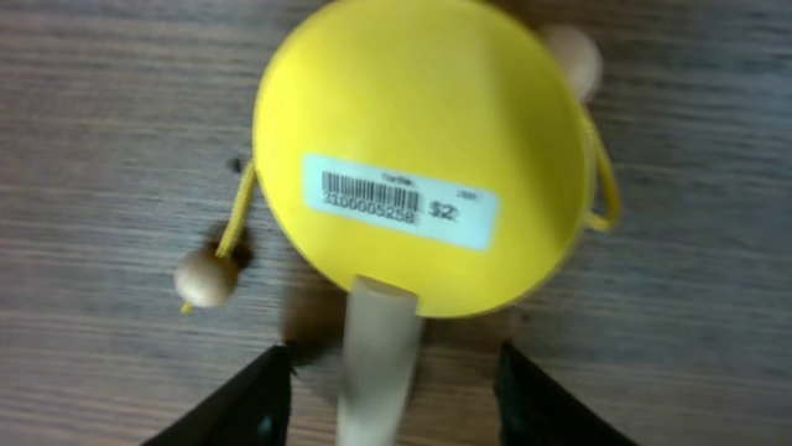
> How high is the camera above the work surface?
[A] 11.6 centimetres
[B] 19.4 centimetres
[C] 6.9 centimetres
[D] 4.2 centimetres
C
